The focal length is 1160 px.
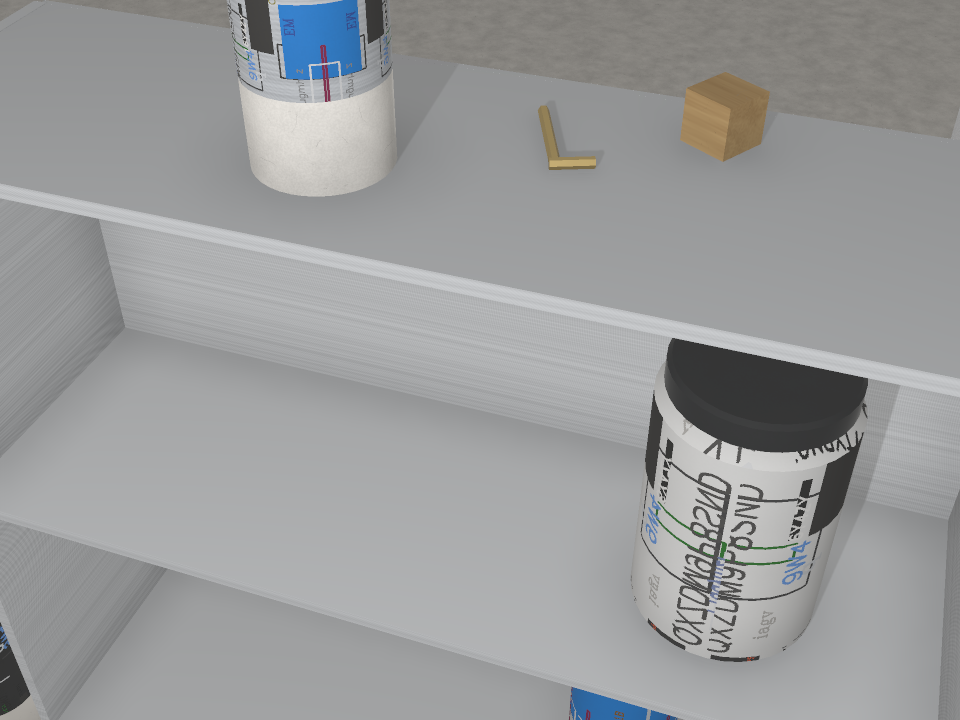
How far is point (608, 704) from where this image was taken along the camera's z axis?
669mm

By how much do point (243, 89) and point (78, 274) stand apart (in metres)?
0.282

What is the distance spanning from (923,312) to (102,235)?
1.581 feet

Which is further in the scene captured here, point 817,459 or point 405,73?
point 405,73

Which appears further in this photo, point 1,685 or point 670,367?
point 1,685

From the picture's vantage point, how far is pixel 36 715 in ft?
3.268

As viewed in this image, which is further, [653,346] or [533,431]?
[533,431]

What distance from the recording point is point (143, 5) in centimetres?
447.8

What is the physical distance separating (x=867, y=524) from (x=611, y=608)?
149mm

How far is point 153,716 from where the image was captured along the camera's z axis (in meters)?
0.759

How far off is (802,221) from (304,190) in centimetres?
19.1

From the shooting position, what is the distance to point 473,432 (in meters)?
0.659

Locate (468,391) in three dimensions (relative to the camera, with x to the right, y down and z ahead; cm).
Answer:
(-0.7, 1.8, 66.7)

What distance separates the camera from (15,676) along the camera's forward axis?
0.955 m

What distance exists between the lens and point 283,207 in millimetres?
447

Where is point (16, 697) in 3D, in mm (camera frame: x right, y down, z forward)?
(-386, 281, 966)

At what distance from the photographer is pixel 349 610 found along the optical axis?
561mm
